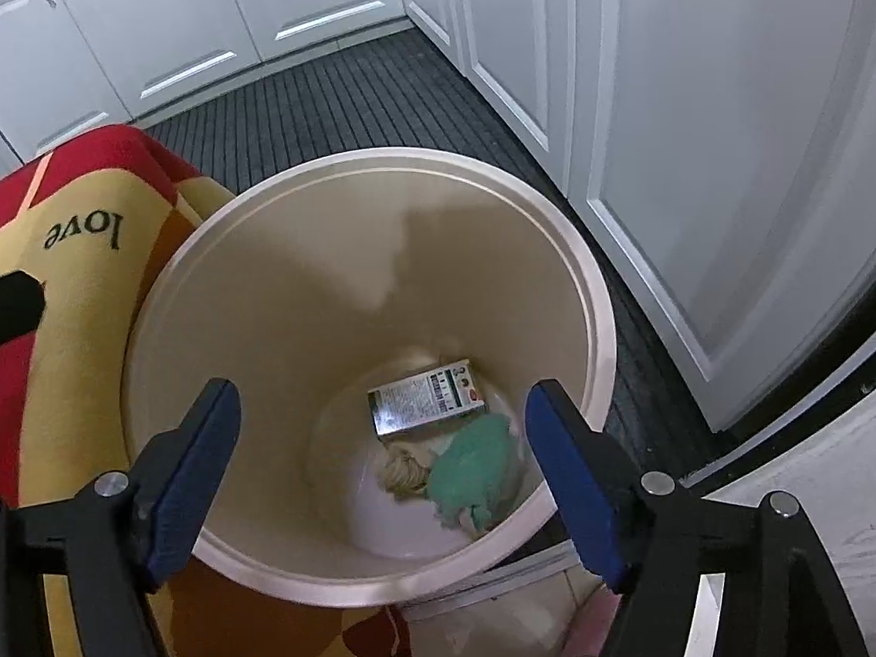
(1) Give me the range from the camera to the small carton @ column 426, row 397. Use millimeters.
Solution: About 434 millimeters.
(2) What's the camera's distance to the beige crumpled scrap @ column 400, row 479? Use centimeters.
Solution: About 40.2 centimeters.
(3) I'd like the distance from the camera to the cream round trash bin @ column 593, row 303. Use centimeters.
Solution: About 20.9 centimeters.
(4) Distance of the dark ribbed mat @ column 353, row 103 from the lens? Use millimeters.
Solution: About 1169 millimeters.
